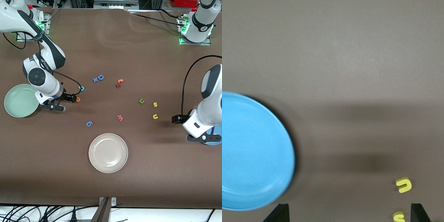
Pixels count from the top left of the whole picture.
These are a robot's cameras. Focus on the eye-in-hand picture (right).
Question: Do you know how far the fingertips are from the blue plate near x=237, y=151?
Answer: Roughly 0.271 m

